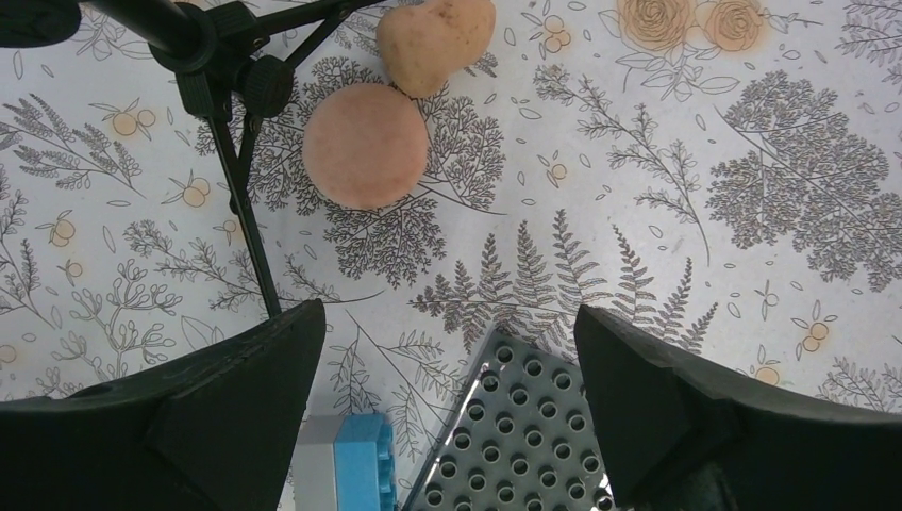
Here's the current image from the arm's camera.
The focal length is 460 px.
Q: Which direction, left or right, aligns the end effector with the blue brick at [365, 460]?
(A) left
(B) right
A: A
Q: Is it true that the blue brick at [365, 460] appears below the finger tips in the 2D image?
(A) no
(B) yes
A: B
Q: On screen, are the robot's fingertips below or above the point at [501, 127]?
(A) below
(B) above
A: A
